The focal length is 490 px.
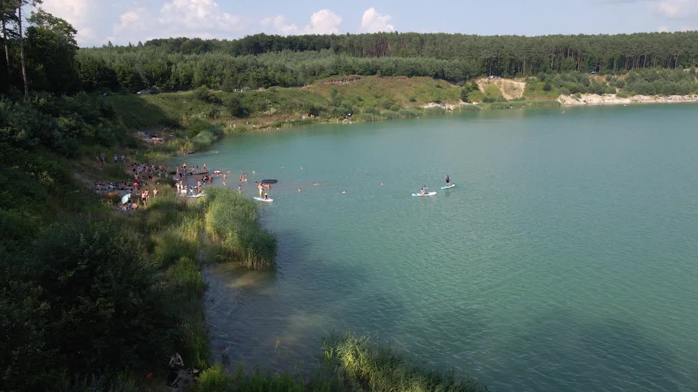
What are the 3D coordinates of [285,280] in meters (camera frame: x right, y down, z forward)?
(-3.31, 4.39, 25.61)

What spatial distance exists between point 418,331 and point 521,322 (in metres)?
4.68

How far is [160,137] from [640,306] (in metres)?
68.2

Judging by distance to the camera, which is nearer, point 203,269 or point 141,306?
point 141,306

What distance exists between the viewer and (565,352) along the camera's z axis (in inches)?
749

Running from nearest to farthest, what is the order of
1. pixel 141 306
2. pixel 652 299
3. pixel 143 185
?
pixel 141 306 < pixel 652 299 < pixel 143 185

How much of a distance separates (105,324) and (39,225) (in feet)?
39.0

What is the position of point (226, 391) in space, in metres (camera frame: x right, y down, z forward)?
(-3.35, 5.35, 13.45)

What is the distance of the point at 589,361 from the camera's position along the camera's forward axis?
1840 centimetres

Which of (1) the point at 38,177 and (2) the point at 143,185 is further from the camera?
(2) the point at 143,185

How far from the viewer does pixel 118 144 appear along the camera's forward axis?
193 feet

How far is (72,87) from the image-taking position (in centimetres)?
7267

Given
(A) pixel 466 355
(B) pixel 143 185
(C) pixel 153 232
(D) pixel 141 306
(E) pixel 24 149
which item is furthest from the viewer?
(B) pixel 143 185

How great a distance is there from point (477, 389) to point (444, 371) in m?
1.96

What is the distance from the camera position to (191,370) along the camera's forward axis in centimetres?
1602

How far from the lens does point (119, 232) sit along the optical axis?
2304 cm

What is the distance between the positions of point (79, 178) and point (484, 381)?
35.0 metres

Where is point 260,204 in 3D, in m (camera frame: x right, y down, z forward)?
(-7.35, 0.74, 40.83)

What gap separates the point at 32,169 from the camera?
3139cm

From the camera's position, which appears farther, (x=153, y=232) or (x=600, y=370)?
(x=153, y=232)

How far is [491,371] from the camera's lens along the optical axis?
1780 centimetres

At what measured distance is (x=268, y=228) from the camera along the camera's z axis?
34337 millimetres

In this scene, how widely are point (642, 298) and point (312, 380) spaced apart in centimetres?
1693
